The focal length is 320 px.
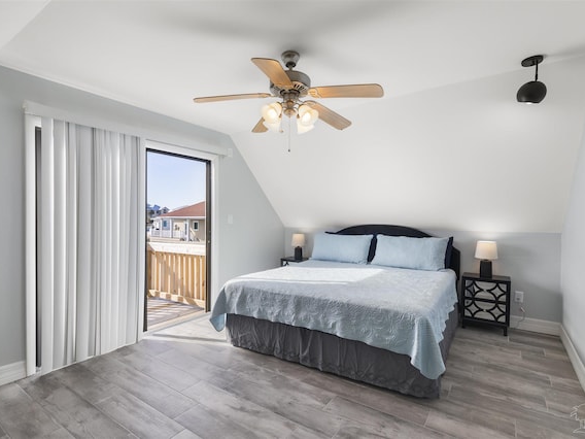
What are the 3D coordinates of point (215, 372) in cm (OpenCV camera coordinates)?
(-62, 124, 261)

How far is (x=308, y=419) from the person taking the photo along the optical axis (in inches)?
78.7

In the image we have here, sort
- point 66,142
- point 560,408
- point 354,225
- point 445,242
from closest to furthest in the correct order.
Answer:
1. point 560,408
2. point 66,142
3. point 445,242
4. point 354,225

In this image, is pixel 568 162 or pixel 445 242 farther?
pixel 445 242

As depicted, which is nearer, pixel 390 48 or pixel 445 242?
pixel 390 48

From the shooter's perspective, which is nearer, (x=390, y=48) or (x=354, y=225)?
(x=390, y=48)

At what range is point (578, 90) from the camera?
96.5 inches

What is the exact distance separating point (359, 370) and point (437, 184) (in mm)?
2310

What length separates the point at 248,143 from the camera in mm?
4321

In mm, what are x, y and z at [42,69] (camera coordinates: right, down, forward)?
(-1945, -1168, 2535)

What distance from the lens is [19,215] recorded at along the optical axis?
2527 millimetres

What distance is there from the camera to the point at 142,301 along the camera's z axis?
10.9ft

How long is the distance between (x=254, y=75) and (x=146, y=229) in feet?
6.48

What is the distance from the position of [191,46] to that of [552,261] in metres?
4.10

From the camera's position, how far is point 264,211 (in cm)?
503

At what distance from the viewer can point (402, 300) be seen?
2.43 meters

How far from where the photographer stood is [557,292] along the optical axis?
341 cm

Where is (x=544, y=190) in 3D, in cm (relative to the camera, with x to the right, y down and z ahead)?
(256, -30, 320)

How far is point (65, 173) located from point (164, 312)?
228cm

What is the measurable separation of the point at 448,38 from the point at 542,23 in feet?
1.66

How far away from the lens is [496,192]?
3.44 meters

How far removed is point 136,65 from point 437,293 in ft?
9.96

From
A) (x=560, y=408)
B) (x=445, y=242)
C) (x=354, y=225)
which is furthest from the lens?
(x=354, y=225)
